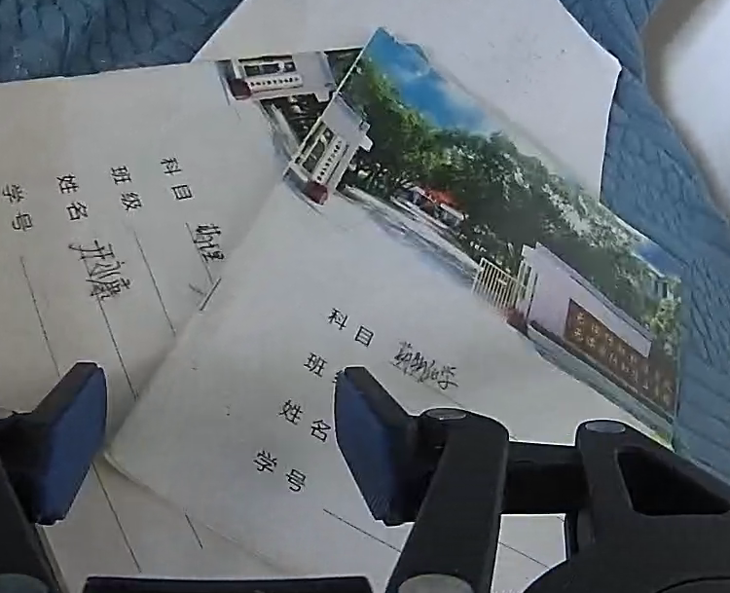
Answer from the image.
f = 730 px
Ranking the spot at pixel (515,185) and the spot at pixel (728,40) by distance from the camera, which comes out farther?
The spot at pixel (728,40).

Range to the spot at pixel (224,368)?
198 millimetres.

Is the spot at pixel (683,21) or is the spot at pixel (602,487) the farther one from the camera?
The spot at pixel (683,21).

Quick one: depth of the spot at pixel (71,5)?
222 millimetres.

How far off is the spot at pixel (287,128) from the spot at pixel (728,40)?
369 millimetres.

